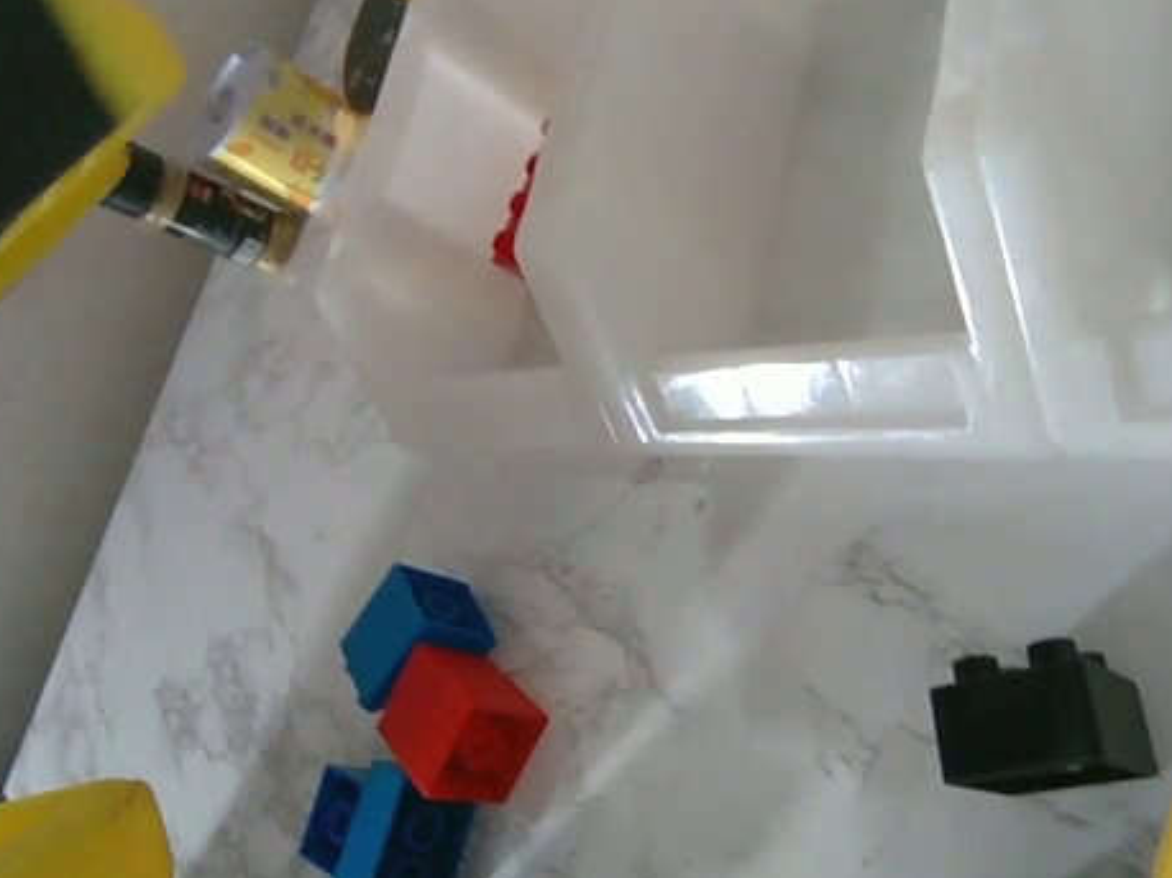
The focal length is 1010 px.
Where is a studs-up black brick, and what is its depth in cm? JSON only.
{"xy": [1058, 723], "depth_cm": 18.3}
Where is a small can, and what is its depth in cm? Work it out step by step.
Location: (280, 134)
Endpoints: (243, 182), (306, 77)
Size in pixels = √((306 - 243)² + (182 - 77)²) = 122 px
Physical size ≈ 6.7 cm
Distance from the camera = focal length × physical size / size in pixels = 1010 × 6.7 / 122 = 55.5 cm
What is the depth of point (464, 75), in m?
0.378
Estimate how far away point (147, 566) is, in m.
0.574
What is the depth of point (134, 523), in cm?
61.1
